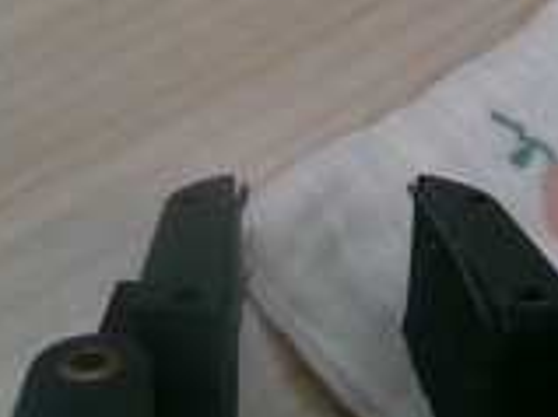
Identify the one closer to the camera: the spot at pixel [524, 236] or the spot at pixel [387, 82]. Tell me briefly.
Looks like the spot at pixel [524, 236].
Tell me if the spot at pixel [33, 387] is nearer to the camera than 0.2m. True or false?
true
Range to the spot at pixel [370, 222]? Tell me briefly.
Close to 0.106m.
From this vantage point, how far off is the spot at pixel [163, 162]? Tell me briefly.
Looks like 0.122m.
